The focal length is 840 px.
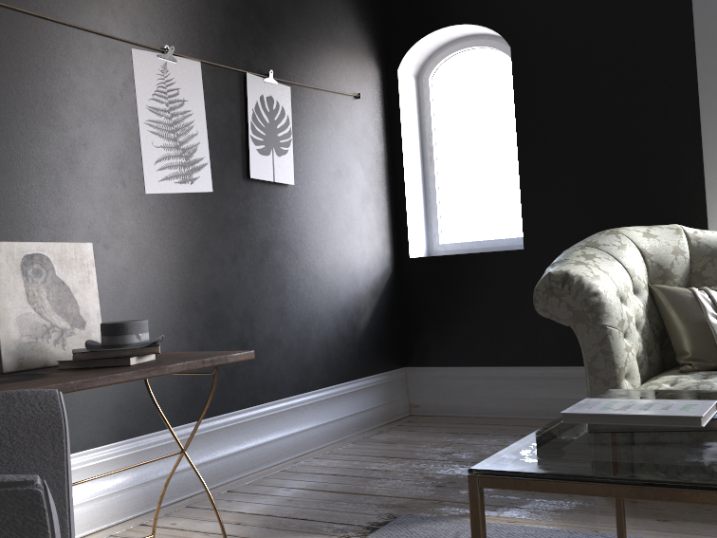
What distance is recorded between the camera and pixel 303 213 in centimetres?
490

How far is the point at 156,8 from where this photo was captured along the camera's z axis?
396cm

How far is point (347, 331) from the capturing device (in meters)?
5.24

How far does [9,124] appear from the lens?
3231 mm

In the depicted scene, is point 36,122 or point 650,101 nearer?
point 36,122

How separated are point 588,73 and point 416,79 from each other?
1.37m

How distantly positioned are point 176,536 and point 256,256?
1.65m

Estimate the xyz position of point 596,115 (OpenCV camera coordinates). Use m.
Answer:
(1.46, -0.94, 5.14)

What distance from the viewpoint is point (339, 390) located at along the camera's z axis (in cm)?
508

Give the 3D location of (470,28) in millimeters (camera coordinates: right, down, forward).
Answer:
(762, -1628, 5692)

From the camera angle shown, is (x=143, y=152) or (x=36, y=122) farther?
(x=143, y=152)

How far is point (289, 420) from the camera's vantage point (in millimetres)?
4633

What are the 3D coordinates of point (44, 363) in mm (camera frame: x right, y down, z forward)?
(-1086, 328, 2916)

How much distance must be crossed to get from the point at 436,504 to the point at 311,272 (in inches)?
72.0

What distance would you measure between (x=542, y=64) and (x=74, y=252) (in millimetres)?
3360

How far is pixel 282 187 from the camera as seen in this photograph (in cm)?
474

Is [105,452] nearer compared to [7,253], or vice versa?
[7,253]

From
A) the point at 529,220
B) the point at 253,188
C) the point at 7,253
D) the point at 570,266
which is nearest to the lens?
the point at 7,253

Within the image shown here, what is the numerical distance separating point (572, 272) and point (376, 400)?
7.19ft

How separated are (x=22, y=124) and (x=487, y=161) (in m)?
3.41

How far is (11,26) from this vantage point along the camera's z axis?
3.27m

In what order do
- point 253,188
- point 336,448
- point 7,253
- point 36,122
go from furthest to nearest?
point 336,448, point 253,188, point 36,122, point 7,253

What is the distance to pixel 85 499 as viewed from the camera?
11.2 ft
